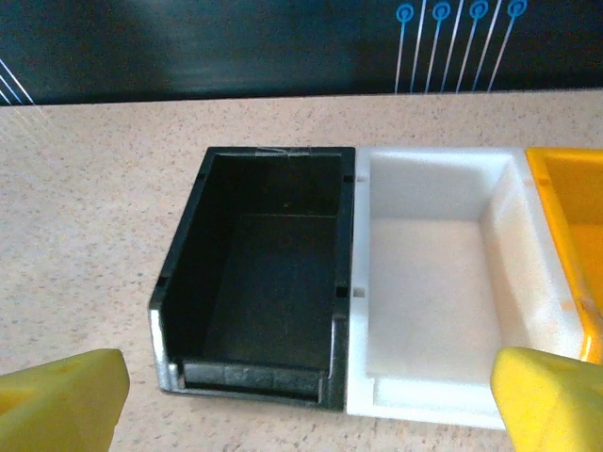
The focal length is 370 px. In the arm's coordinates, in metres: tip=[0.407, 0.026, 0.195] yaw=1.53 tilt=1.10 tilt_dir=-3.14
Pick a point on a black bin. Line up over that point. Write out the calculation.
Black bin: pixel (265, 283)
Going straight down, the gripper lands at: (333, 449)
Gap right in the image ≈ -0.051 m
Gap up in the image ≈ 0.121 m
Image right, in the arm's axes = (cos(yaw), sin(yaw)) = (cos(1.53), sin(1.53)) = (0.041, 0.999)
Image up, in the arm's axes = (-sin(yaw), cos(yaw)) = (-0.999, 0.041)
Move = gap right × image right + gap up × image up = -0.051 × (0.041, 0.999) + 0.121 × (-0.999, 0.041) = (-0.123, -0.046) m
Target = tip + move = (0.407, 0.026) + (-0.123, -0.046) = (0.284, -0.020) m
Distance to move = √((-0.123)² + (-0.046)²) = 0.131 m
Lined up before the move (within 0.02 m)? 0.131 ≥ 0.02, so no
